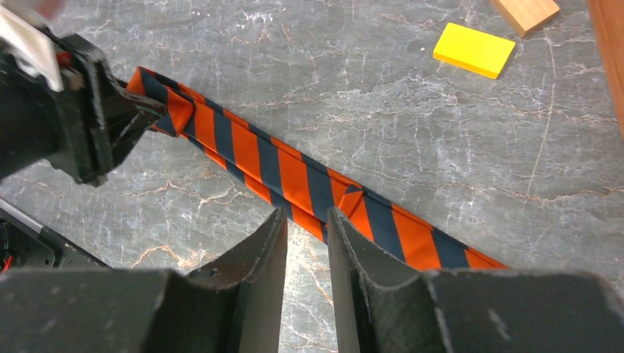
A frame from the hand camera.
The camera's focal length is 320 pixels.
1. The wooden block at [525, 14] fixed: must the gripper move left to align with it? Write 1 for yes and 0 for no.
0
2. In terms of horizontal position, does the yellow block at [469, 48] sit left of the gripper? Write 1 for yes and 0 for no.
0
